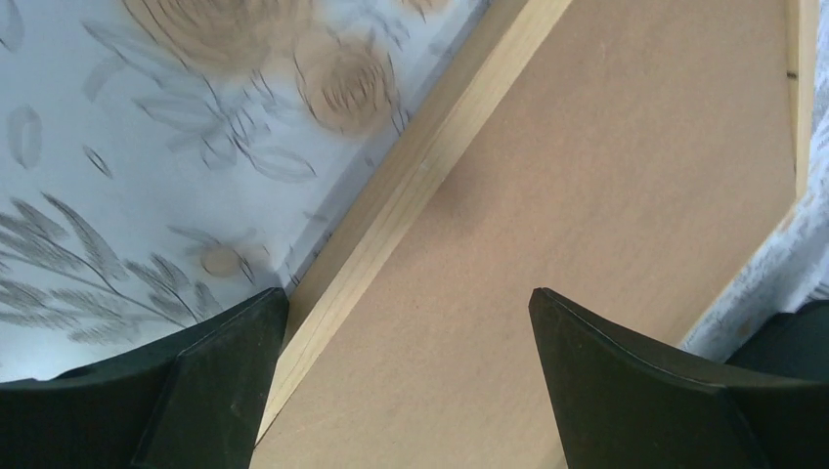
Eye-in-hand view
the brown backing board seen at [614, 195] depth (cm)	22.1
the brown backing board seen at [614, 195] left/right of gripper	right
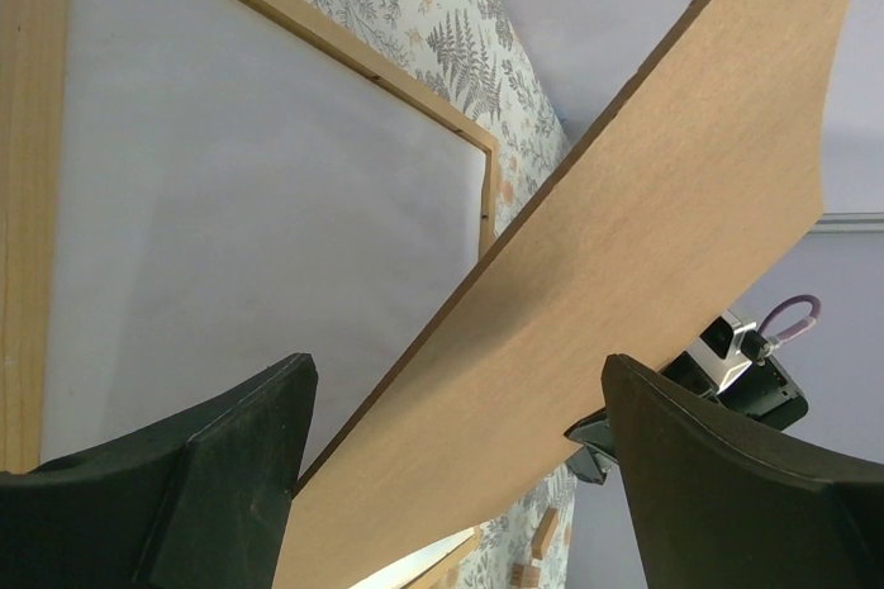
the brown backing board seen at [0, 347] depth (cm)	19.7
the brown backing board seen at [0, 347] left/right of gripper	left
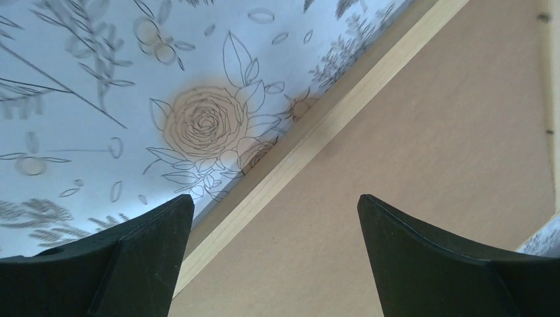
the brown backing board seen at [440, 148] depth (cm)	22.8
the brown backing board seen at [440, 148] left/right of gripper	right
